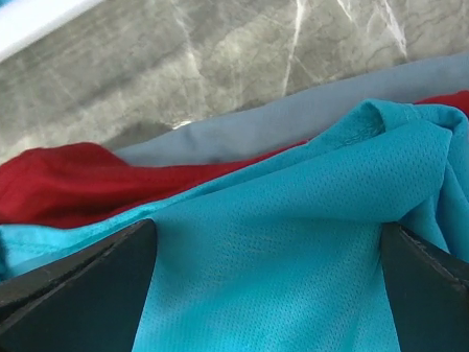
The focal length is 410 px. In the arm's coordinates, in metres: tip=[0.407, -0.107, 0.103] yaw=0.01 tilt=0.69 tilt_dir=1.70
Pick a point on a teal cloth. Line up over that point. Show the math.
Teal cloth: at (266, 332)
Spot straight below the gripper: (266, 230)
Offset right in the picture: about 0.002 m
Offset up in the picture: about -0.036 m
Picture right, in the arm's axes = (cos(yaw), sin(yaw)) = (cos(0.01), sin(0.01)) = (1.000, 0.010)
Picture up, in the arm's axes = (-sin(yaw), cos(yaw)) = (-0.010, 1.000)
Move = offset right * picture right + offset up * picture up = 0.002 * (1.000, 0.010) + (-0.036) * (-0.010, 1.000) = (0.002, -0.036) m
Target = tip + move = (0.407, -0.107) + (0.002, -0.036) = (0.409, -0.143) m
Distance to move = sqrt(0.002^2 + (-0.036)^2) = 0.036 m
Lined up already (within 0.02 m)? 0.036 >= 0.02, so no
